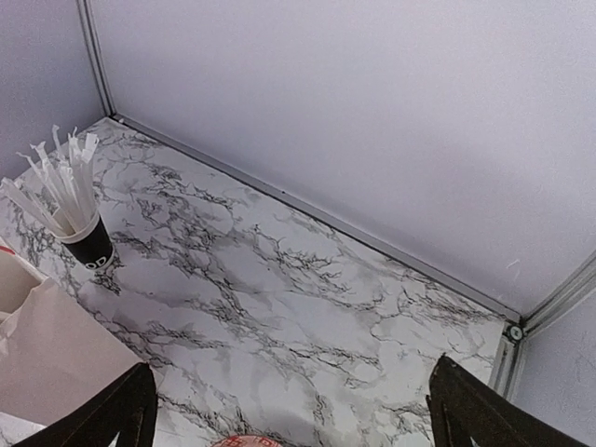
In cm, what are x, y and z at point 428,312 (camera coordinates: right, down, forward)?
(21.7, 14.3, 46.0)

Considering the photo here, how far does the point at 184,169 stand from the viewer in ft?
2.168

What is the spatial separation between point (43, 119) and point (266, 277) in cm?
77.1

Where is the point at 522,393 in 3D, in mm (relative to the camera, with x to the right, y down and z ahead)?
(363, 269, 361)

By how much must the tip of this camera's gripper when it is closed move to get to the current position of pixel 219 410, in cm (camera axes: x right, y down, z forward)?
(-9.2, 18.8, 26.2)

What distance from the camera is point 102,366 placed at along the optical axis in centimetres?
24.2

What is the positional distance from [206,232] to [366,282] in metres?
0.284

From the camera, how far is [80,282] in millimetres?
462

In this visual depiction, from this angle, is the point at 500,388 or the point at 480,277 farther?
the point at 480,277

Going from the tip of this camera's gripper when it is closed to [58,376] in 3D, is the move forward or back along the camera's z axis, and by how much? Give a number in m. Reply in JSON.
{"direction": "forward", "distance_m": 0.101}

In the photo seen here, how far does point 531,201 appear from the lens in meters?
0.351

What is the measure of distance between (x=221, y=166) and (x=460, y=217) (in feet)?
1.578

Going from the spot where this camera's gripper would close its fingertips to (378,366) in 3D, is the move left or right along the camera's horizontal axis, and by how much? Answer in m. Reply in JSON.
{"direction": "right", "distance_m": 0.120}

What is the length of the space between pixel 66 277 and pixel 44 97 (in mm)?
552

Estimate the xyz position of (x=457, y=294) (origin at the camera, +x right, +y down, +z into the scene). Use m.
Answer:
(0.281, 0.123, 0.482)

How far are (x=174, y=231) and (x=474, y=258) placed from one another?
0.516m

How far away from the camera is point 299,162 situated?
56.7 cm

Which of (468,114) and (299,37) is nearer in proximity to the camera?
(468,114)

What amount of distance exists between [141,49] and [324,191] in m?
0.531

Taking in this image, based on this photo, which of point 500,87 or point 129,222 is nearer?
point 500,87

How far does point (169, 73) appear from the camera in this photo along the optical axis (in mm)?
610

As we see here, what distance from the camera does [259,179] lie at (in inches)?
25.74

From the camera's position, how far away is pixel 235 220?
572mm

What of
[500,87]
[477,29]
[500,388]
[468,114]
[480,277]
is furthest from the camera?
[480,277]

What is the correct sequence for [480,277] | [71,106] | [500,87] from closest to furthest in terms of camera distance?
[500,87] < [480,277] < [71,106]

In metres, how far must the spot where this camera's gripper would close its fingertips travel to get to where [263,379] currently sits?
0.335

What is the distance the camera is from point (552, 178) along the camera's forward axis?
12.34 inches
